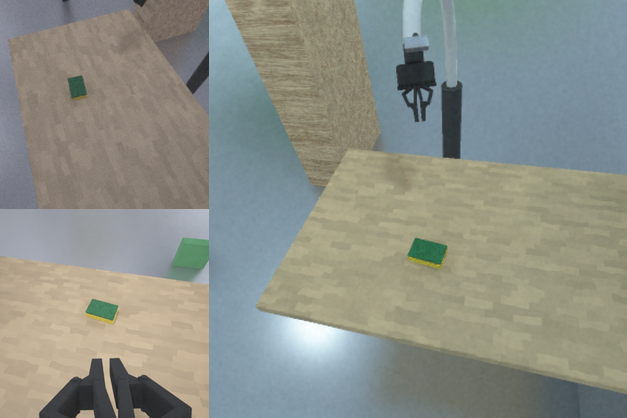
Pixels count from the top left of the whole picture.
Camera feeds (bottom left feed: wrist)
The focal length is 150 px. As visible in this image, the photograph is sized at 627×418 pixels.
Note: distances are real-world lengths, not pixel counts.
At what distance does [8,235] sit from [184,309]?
2.502 metres

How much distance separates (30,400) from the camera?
337 mm

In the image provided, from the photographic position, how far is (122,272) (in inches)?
63.59

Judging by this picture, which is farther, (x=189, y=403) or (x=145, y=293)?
(x=145, y=293)

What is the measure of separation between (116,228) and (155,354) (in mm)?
2197

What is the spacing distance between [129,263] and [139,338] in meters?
1.421

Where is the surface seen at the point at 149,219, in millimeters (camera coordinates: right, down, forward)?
(680, -1425, 2349)

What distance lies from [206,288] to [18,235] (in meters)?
2.391

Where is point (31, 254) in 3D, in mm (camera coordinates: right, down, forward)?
(-880, -712, 1801)

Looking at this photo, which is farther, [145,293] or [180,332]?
[145,293]

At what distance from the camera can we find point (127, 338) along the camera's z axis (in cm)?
43.5

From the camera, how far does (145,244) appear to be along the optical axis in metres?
1.930

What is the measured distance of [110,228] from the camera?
2183 millimetres

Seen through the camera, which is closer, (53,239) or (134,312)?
(134,312)

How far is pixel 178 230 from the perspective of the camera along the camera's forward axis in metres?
2.145

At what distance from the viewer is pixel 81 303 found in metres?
0.508

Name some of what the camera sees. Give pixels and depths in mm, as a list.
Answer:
- sponge (102,311): 456 mm

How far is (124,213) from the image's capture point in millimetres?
2476
